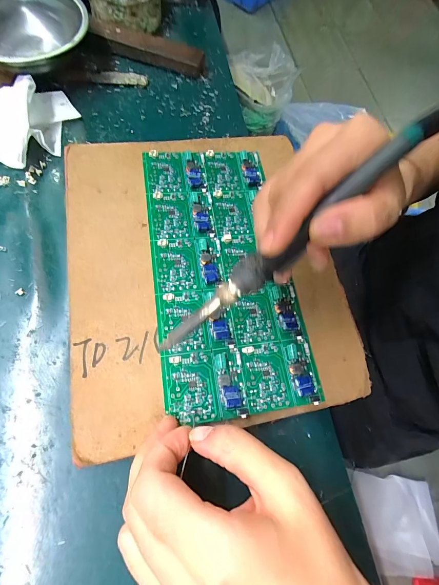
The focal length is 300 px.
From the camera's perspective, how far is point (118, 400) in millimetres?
198

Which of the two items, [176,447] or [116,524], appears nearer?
[176,447]

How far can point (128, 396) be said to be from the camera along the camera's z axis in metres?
0.199

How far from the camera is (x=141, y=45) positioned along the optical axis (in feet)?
1.161

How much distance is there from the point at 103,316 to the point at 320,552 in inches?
7.10

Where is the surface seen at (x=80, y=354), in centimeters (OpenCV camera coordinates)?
(-9.4, 4.2, 20.6)

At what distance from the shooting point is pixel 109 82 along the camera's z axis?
1.100 feet

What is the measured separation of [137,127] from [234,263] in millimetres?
198

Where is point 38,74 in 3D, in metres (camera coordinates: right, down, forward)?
(-0.188, -0.226, 0.315)

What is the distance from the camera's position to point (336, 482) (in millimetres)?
213

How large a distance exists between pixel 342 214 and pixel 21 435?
0.235 meters

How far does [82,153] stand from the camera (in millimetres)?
272

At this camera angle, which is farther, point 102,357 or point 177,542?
point 102,357

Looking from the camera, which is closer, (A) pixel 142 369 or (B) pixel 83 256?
(A) pixel 142 369

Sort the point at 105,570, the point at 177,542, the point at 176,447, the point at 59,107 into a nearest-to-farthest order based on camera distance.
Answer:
1. the point at 177,542
2. the point at 176,447
3. the point at 105,570
4. the point at 59,107

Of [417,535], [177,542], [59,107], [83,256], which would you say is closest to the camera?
[177,542]

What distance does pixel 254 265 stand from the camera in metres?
0.159

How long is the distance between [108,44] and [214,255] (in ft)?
1.034

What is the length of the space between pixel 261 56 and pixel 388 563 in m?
1.439

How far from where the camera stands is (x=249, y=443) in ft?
0.486

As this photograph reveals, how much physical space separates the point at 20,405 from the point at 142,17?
17.68 inches

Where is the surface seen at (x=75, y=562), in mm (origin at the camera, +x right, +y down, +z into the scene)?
(-83, 156, 175)

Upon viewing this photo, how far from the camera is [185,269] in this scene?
0.752 ft
